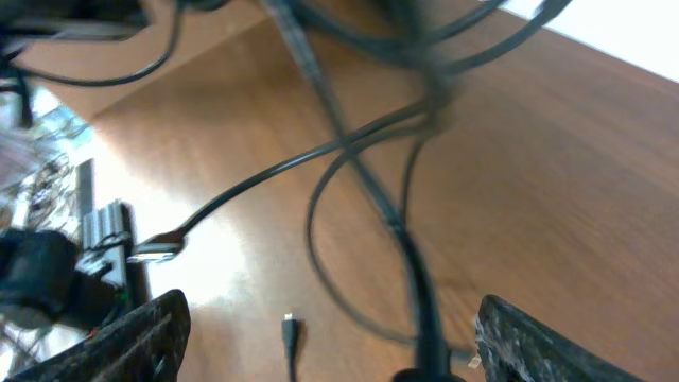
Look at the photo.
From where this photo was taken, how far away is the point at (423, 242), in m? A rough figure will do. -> 0.41
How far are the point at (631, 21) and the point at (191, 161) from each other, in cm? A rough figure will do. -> 69
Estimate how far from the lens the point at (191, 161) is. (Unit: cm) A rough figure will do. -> 61
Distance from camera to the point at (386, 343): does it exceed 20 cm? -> Yes.
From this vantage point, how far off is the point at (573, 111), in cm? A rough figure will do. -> 45
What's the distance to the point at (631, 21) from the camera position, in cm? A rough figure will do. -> 45
